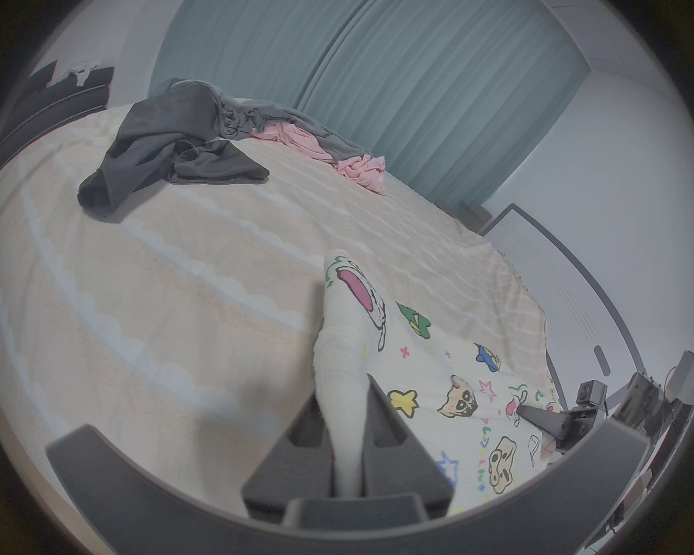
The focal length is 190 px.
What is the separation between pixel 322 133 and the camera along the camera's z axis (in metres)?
0.459

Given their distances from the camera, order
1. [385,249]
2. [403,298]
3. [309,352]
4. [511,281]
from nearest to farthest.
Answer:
[309,352]
[403,298]
[385,249]
[511,281]

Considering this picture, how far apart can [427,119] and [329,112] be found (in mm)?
706

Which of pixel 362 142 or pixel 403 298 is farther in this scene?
pixel 362 142

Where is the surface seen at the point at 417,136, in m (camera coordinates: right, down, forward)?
(0.534, -1.051, 1.143)

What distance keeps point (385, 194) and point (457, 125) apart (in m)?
1.198

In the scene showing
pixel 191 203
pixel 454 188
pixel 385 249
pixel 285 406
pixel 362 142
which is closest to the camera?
pixel 285 406

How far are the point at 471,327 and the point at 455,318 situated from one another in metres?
0.053

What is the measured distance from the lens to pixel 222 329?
112 millimetres

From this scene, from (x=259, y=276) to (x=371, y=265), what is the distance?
0.153 m

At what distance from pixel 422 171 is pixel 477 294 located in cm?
128.1

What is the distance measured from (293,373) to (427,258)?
1.247 ft

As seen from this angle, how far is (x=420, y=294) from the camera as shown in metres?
0.281

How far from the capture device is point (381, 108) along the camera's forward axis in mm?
1028

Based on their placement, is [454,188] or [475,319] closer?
[475,319]

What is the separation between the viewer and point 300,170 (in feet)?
1.193

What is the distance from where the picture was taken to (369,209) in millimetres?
413

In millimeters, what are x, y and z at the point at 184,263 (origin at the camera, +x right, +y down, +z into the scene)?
(-129, -11, 121)

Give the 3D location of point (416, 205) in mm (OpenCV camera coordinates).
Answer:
(332, -338, 811)

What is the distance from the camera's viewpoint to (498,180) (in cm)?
128.3

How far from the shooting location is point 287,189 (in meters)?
0.279

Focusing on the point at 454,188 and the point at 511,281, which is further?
the point at 454,188

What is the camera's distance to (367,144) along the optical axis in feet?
4.008
